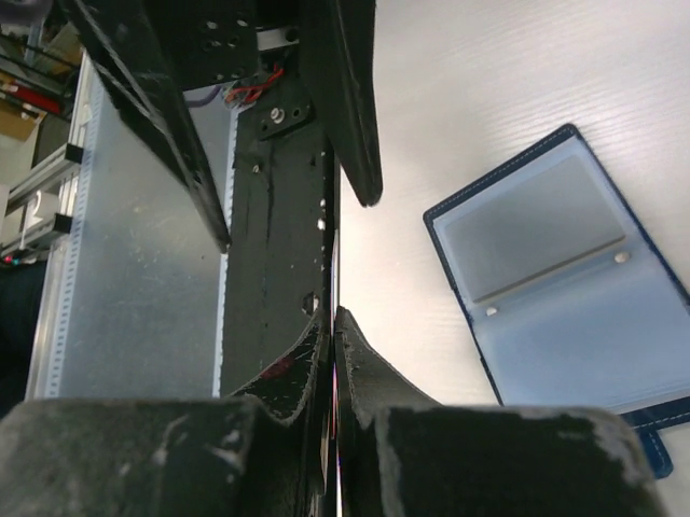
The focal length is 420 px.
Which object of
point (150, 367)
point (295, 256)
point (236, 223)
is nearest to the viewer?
point (295, 256)

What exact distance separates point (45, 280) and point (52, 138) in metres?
3.071

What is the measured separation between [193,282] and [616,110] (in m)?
0.380

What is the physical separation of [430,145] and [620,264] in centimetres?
14.3

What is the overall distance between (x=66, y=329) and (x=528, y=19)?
0.665m

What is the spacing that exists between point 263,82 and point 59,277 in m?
0.486

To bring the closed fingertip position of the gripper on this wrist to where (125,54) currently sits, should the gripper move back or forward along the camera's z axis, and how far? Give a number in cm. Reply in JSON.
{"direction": "back", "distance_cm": 3.6}

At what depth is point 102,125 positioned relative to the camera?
26.21 inches

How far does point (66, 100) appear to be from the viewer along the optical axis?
10.306 ft

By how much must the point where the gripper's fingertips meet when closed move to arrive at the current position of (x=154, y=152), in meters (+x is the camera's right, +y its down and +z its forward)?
(-0.067, -0.061, 0.007)

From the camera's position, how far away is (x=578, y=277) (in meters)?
0.217

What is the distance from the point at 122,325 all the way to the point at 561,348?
47.6 cm

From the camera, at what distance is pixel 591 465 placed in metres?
0.031

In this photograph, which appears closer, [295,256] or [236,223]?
[295,256]

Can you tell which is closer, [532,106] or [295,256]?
[532,106]

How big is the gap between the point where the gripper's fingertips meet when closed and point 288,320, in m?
0.201

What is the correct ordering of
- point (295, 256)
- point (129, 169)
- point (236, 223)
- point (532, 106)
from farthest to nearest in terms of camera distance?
point (129, 169) > point (236, 223) > point (295, 256) > point (532, 106)

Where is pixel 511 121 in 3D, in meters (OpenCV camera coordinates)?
(0.104, -0.088, 0.262)

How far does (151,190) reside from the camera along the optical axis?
1.724 feet

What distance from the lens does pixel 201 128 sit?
0.481 m

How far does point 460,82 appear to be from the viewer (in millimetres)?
290

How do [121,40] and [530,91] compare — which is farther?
[530,91]

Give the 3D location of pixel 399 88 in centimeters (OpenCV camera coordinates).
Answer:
(4.2, -13.3, 32.2)

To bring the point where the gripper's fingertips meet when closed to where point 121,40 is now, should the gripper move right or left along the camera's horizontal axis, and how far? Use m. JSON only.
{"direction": "left", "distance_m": 0.056}

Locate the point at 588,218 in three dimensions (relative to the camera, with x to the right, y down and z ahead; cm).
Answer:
(12.7, -2.3, 21.9)

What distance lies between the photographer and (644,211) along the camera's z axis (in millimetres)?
210

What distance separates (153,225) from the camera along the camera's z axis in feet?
1.655
